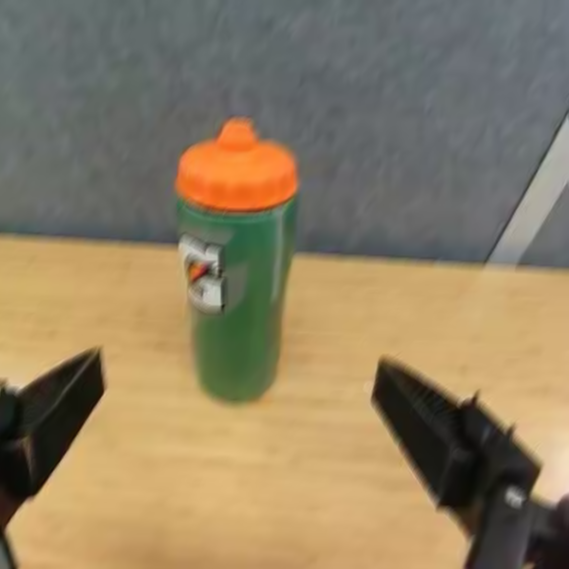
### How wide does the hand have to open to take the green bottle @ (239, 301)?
6.7 cm

